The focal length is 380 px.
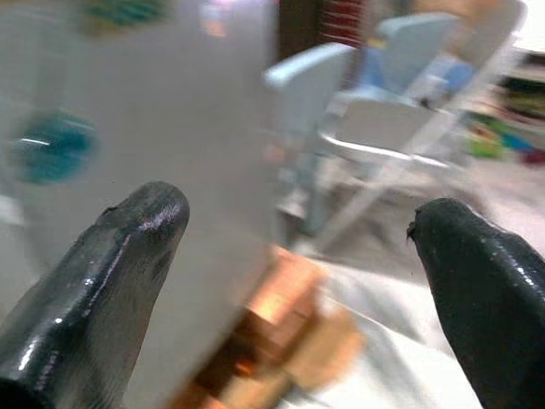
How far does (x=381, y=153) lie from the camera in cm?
96.1

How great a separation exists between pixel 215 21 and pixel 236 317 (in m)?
0.565

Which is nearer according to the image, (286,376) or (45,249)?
(45,249)

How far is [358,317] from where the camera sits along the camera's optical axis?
1.030m

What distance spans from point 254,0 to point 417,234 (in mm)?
560

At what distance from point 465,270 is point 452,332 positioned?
16mm

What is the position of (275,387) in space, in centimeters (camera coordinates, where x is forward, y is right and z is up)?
(82.1, 0.7, -39.5)

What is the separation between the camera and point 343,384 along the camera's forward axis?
891mm

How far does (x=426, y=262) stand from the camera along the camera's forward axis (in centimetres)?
10.0

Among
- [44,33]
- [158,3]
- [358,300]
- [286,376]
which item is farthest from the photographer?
[358,300]

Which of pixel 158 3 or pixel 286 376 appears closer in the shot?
pixel 158 3

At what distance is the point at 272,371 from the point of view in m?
0.895

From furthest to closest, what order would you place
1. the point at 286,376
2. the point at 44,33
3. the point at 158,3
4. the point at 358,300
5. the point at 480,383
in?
the point at 358,300 > the point at 286,376 > the point at 158,3 > the point at 44,33 > the point at 480,383

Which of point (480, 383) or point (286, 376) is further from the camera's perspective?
point (286, 376)

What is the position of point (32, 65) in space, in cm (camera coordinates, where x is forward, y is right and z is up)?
(31.7, -20.8, 12.0)

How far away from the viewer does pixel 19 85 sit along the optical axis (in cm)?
31.2

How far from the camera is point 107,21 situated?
1.195 ft

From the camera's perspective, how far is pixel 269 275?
2.926ft

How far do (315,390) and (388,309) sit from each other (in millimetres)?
311

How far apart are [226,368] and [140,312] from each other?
0.914 m

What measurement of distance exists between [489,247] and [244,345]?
0.919 m

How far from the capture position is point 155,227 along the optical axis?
8.3 cm

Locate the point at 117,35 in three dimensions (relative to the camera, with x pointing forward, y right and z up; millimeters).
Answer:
(378, -160, 174)
